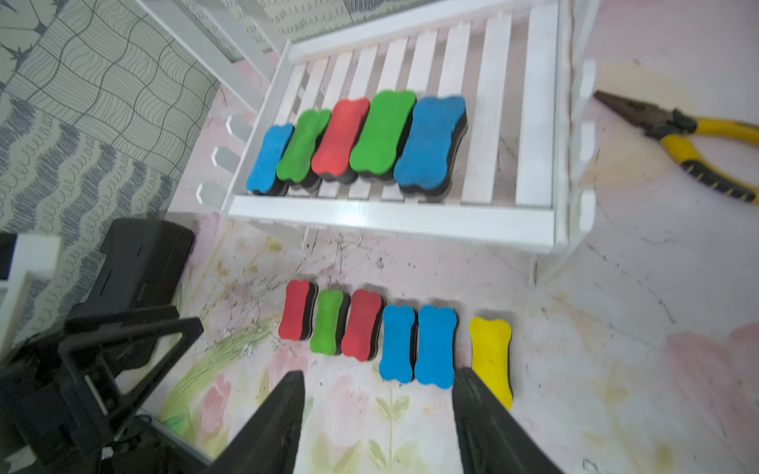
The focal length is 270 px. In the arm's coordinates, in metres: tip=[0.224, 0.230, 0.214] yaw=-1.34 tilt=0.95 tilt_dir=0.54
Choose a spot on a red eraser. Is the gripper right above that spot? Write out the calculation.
Red eraser: at (362, 331)
Where the gripper would land: (457, 369)
Gap right in the picture ≈ -0.097 m
Gap up in the picture ≈ 0.034 m
Picture right, in the arm's axes = (cos(yaw), sin(yaw)) = (cos(-1.34), sin(-1.34)) = (0.229, -0.973)
Picture up, in the arm's axes = (-sin(yaw), cos(yaw)) = (0.973, 0.229)
Move = gap right * picture right + gap up * picture up = -0.097 * (0.229, -0.973) + 0.034 * (0.973, 0.229) = (0.011, 0.102) m
New position = tip + move = (0.224, 0.230) + (0.011, 0.102) = (0.235, 0.332) m
Distance to move = sqrt(0.011^2 + 0.102^2) = 0.103 m
Lined up (within 0.02 m)? 0.103 >= 0.02, so no
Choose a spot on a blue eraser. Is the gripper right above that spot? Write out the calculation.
Blue eraser: at (438, 320)
Where the gripper would land: (457, 369)
Gap right in the picture ≈ -0.011 m
Gap up in the picture ≈ 0.043 m
Picture right, in the arm's axes = (cos(yaw), sin(yaw)) = (cos(-1.34), sin(-1.34)) = (0.229, -0.973)
Picture up, in the arm's axes = (-sin(yaw), cos(yaw)) = (0.973, 0.229)
Move = gap right * picture right + gap up * picture up = -0.011 * (0.229, -0.973) + 0.043 * (0.973, 0.229) = (0.039, 0.021) m
New position = tip + move = (0.224, 0.230) + (0.039, 0.021) = (0.263, 0.251) m
Distance to move = sqrt(0.039^2 + 0.021^2) = 0.044 m
Lined up (within 0.02 m)? 0.044 >= 0.02, so no
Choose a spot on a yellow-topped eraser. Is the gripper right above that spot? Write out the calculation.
Yellow-topped eraser: at (491, 333)
Where the gripper would land: (457, 369)
Gap right in the picture ≈ 0.038 m
Gap up in the picture ≈ 0.030 m
Picture right, in the arm's axes = (cos(yaw), sin(yaw)) = (cos(-1.34), sin(-1.34)) = (0.229, -0.973)
Picture up, in the arm's axes = (-sin(yaw), cos(yaw)) = (0.973, 0.229)
Move = gap right * picture right + gap up * picture up = 0.038 * (0.229, -0.973) + 0.030 * (0.973, 0.229) = (0.038, -0.030) m
New position = tip + move = (0.224, 0.230) + (0.038, -0.030) = (0.262, 0.200) m
Distance to move = sqrt(0.038^2 + (-0.030)^2) = 0.048 m
Lined up (within 0.02 m)? 0.048 >= 0.02, so no
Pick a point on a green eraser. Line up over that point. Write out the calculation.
Green eraser: at (333, 301)
Where the gripper would land: (457, 369)
Gap right in the picture ≈ -0.136 m
Gap up in the picture ≈ 0.067 m
Picture right, in the arm's axes = (cos(yaw), sin(yaw)) = (cos(-1.34), sin(-1.34)) = (0.229, -0.973)
Picture up, in the arm's axes = (-sin(yaw), cos(yaw)) = (0.973, 0.229)
Move = gap right * picture right + gap up * picture up = -0.136 * (0.229, -0.973) + 0.067 * (0.973, 0.229) = (0.034, 0.148) m
New position = tip + move = (0.224, 0.230) + (0.034, 0.148) = (0.258, 0.378) m
Distance to move = sqrt(0.034^2 + 0.148^2) = 0.152 m
Lined up before the move (within 0.02 m)? 0.152 >= 0.02, so no
